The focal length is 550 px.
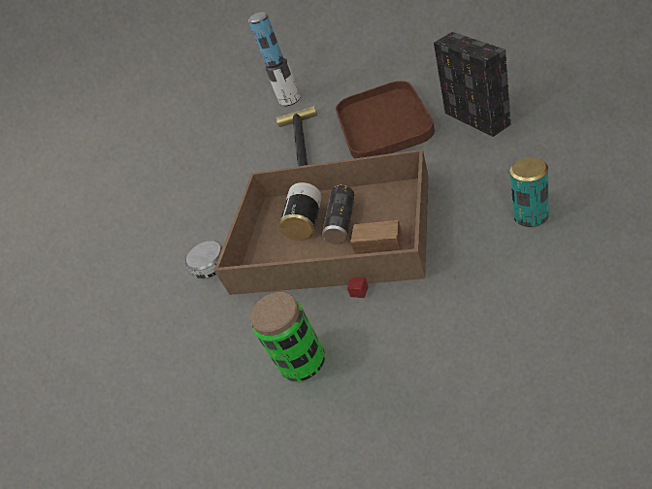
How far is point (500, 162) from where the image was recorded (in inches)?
46.45

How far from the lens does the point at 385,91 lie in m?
1.51

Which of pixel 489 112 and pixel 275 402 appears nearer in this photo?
pixel 275 402

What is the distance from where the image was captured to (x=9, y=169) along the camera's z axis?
184.1cm

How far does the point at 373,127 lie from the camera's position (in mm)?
1412

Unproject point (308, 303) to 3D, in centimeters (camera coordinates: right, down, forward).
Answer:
(-3.4, 11.2, 105.9)

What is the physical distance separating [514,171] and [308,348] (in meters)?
0.48

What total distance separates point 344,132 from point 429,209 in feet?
1.21

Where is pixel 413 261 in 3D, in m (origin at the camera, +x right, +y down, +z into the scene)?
(0.158, 0.031, 0.985)

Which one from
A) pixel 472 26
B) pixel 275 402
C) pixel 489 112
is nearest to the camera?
pixel 275 402

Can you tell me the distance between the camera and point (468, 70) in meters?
1.19

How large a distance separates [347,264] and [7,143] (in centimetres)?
154.6

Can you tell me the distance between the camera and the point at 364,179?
124.5 cm

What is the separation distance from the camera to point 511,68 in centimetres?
142.8

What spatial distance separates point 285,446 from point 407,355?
24.1 centimetres

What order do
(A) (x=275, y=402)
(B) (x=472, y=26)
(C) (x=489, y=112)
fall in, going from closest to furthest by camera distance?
(A) (x=275, y=402), (C) (x=489, y=112), (B) (x=472, y=26)

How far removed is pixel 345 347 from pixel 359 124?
2.265 feet

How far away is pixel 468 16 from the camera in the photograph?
1708 millimetres

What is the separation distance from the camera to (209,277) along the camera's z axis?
3.895 feet

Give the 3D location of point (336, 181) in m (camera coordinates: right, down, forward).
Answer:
(0.024, -0.143, 1.262)

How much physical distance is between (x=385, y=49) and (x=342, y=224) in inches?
32.53
